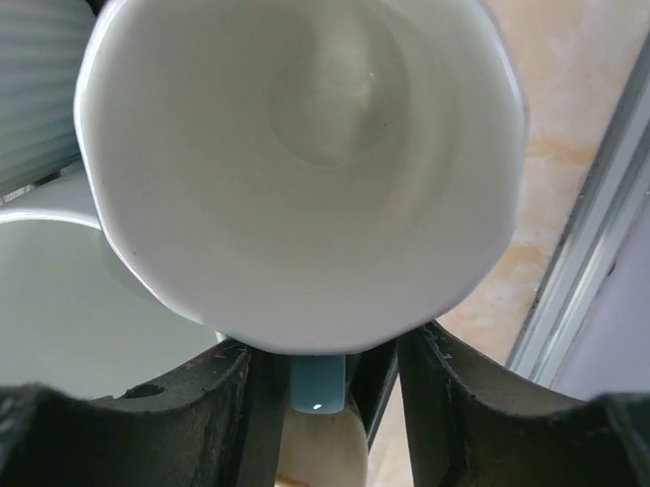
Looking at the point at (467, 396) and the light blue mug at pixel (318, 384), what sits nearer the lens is the point at (467, 396).
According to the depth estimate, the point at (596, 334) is 24.1 cm from the camera.
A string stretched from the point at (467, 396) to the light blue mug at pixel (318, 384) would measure 6.1 cm.
